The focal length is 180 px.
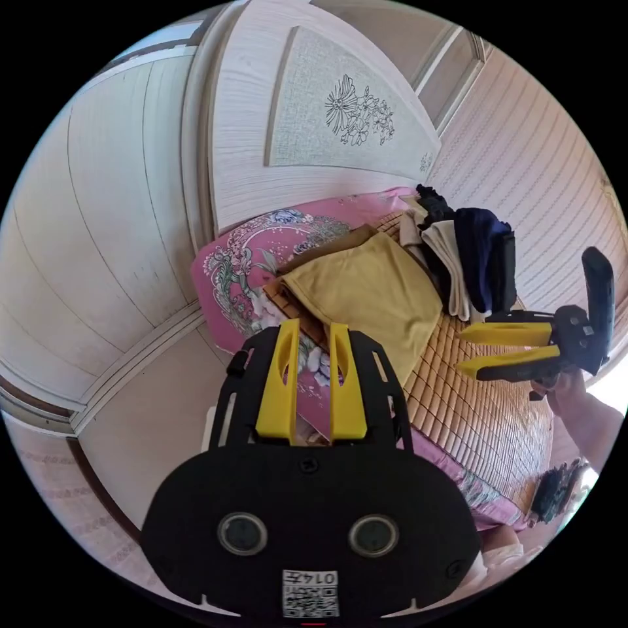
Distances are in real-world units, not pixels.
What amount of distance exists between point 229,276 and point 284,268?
6.16 inches

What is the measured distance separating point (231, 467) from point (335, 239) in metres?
0.666

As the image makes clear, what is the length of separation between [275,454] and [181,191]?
0.782 m

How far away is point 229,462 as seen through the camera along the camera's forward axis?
0.044 meters

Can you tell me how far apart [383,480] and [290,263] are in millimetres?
495

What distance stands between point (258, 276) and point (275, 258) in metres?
0.078

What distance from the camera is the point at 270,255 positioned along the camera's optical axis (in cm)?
49.5

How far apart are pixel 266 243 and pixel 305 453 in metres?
0.553

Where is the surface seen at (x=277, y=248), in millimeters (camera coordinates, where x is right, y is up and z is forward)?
(-118, 212, 514)

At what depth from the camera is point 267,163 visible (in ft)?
1.382

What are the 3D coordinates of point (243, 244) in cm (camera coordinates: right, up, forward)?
(-21.3, 21.7, 48.0)

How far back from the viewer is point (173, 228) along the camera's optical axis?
1.716 feet

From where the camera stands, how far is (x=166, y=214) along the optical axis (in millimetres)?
459

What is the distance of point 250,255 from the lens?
0.472 m

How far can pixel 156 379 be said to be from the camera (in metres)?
0.754

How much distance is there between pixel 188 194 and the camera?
464 millimetres

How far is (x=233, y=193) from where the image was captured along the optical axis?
43.4 cm

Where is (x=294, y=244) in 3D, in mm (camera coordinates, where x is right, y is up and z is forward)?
(-72, 234, 545)
